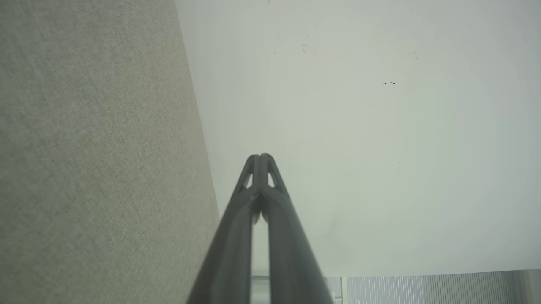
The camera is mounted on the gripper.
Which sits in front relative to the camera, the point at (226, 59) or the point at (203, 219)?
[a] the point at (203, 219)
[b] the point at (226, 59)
[a]
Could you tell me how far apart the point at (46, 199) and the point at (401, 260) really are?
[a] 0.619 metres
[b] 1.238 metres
[b]
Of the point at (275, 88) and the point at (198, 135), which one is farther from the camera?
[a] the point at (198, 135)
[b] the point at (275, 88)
[b]
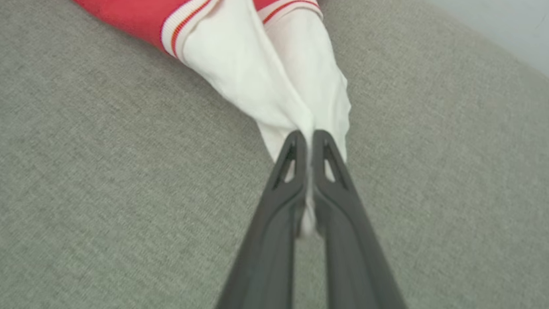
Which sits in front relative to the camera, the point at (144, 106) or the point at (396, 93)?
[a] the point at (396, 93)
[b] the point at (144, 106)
[b]
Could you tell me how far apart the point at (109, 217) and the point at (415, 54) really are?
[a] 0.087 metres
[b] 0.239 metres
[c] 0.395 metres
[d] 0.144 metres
[b]
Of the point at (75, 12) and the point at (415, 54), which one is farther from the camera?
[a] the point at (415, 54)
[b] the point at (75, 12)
[a]
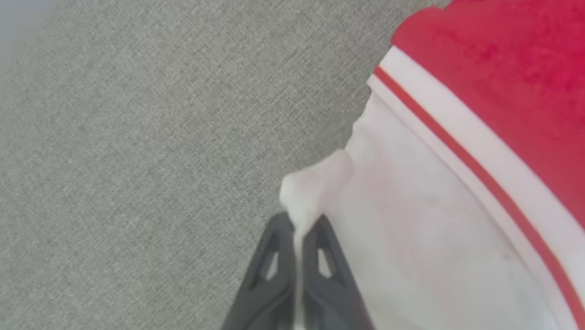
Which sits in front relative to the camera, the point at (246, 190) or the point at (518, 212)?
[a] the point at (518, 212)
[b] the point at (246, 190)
[a]
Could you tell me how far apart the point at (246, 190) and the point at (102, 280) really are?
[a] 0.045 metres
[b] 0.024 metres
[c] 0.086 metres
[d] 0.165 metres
[c]
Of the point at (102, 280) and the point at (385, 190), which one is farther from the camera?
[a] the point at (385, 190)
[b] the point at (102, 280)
[b]
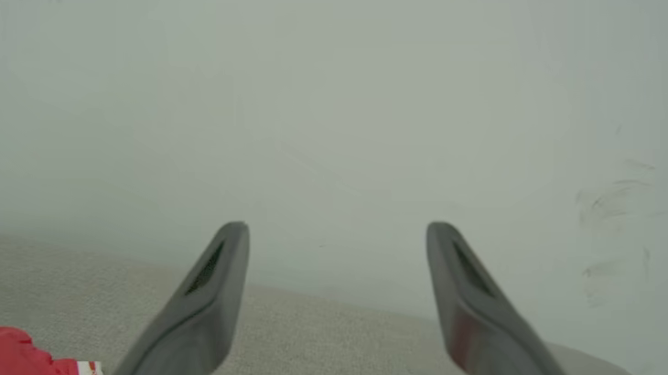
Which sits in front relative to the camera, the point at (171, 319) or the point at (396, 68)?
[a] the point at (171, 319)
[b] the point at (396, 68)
[a]
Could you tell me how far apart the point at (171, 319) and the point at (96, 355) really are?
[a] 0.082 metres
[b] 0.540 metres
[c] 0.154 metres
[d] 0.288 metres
[d]
